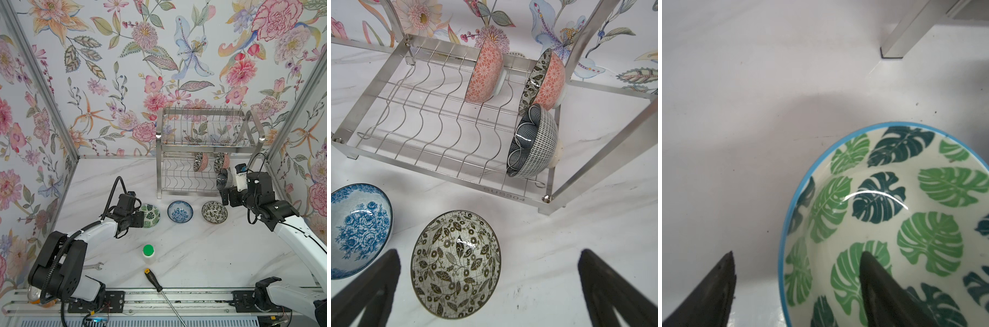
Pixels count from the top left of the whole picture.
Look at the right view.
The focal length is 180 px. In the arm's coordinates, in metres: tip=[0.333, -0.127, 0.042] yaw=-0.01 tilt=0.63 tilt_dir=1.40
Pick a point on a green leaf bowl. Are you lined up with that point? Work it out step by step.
Green leaf bowl: pixel (936, 198)
Spot straight below the gripper: (796, 265)
Error right in the picture ≈ 0.091 m
Error up in the picture ≈ 0.030 m
Picture right, in the arm's axes = (cos(yaw), sin(yaw)) = (cos(-0.01), sin(-0.01)) = (1.000, -0.010)
Picture up, in the arm's axes = (-sin(yaw), cos(yaw)) = (0.010, 1.000)
Move = error right × picture right + error up × picture up = 0.091 × (1.000, -0.010) + 0.030 × (0.010, 1.000) = (0.091, 0.029) m
New position = tip + move = (0.333, -0.127) + (0.091, 0.029) = (0.424, -0.098) m
Distance to move = √(0.091² + 0.029²) = 0.096 m
Lined up (within 0.02 m)? 0.096 ≥ 0.02, so no
